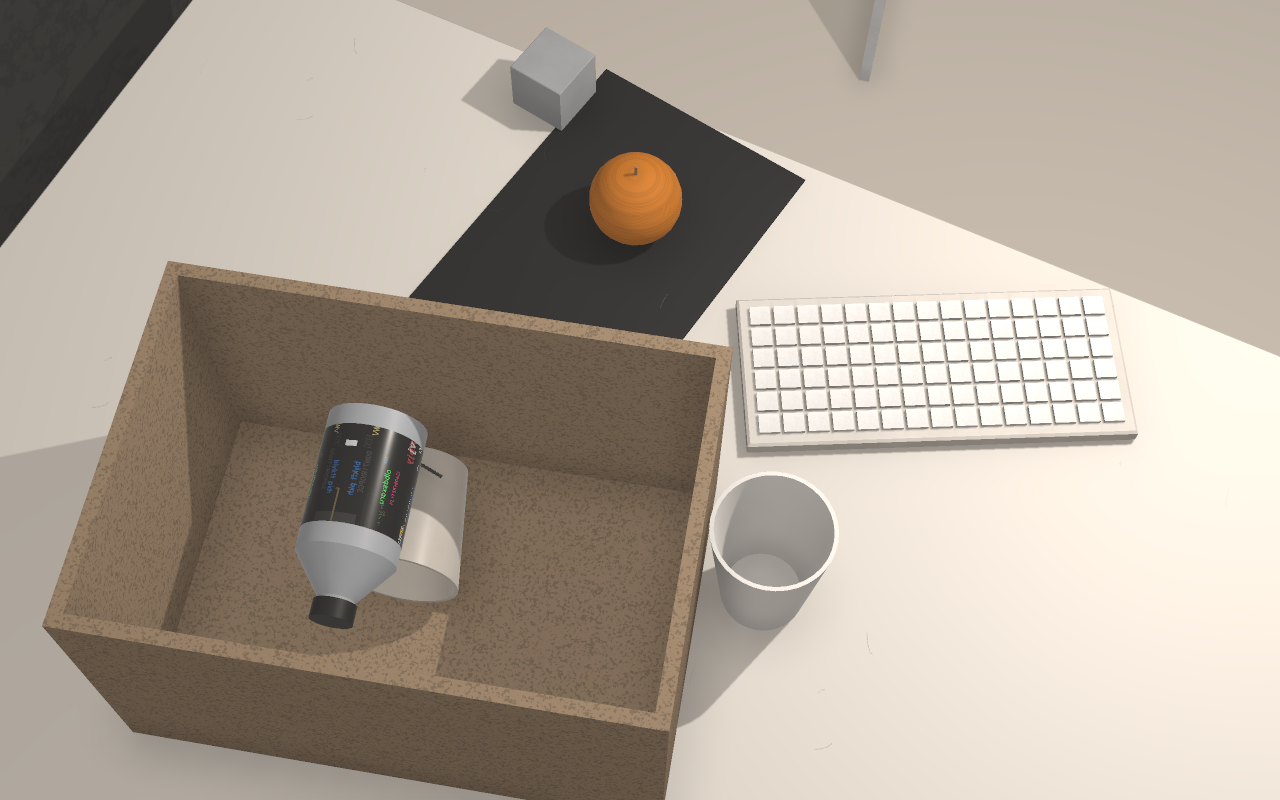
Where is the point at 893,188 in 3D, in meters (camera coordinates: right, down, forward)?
(0.339, -0.283, 2.338)

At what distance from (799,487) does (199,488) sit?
17.16 inches

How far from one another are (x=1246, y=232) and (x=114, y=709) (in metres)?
1.669

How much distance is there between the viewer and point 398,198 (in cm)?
145.0

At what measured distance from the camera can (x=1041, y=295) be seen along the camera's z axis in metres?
1.398

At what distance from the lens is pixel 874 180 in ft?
7.690

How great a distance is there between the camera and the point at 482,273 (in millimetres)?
1416

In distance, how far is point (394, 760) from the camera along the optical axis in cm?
118.7

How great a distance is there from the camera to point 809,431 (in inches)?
52.67

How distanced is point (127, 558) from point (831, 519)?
1.545 ft

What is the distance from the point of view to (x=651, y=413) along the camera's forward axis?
4.003 ft

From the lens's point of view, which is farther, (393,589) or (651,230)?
(651,230)

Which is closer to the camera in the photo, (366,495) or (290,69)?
(366,495)

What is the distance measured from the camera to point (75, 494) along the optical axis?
4.347 feet

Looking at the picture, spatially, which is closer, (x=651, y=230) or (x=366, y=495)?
(x=366, y=495)

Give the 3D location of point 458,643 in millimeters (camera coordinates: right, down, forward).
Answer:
(-132, 177, 1271)

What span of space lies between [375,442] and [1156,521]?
59.1 centimetres
